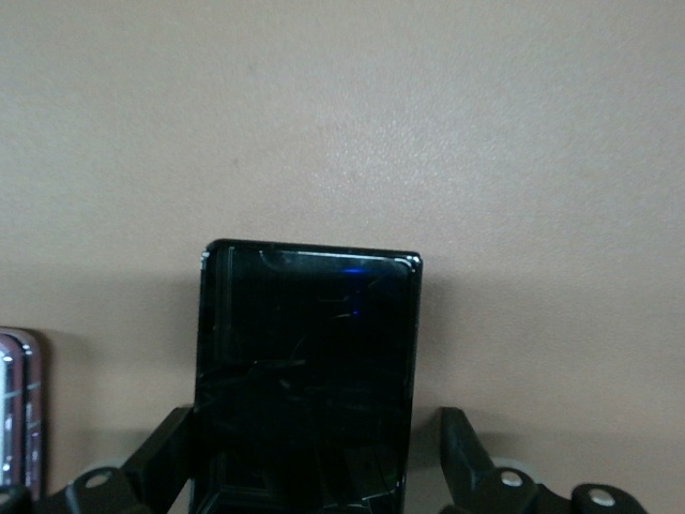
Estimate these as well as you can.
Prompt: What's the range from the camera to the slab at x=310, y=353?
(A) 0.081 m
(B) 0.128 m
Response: B

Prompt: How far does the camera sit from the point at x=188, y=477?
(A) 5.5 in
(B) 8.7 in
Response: A

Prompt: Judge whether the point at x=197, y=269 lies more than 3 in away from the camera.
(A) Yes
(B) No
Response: A

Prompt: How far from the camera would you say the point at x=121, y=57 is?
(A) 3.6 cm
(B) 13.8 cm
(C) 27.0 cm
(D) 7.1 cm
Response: B

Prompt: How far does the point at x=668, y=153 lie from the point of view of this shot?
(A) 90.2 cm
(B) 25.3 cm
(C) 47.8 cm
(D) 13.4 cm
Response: D

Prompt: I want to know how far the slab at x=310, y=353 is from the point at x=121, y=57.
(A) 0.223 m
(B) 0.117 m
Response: B

